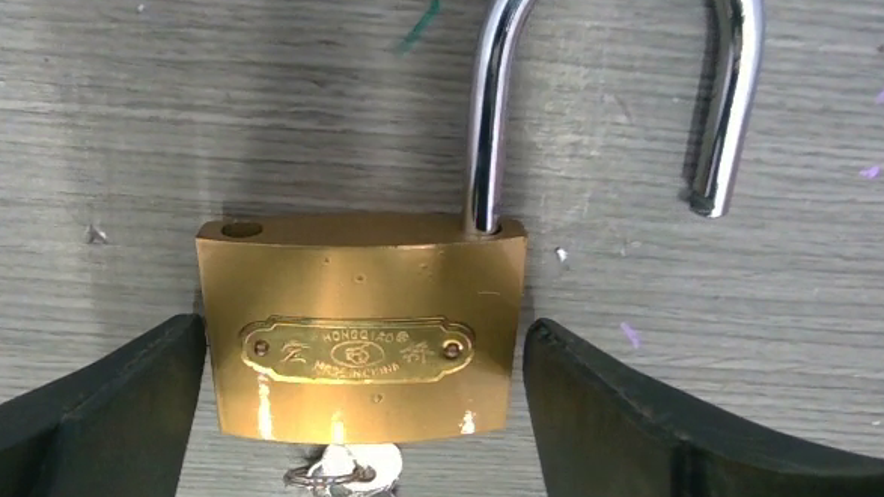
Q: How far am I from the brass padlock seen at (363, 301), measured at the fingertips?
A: Looks like 0.02 metres.
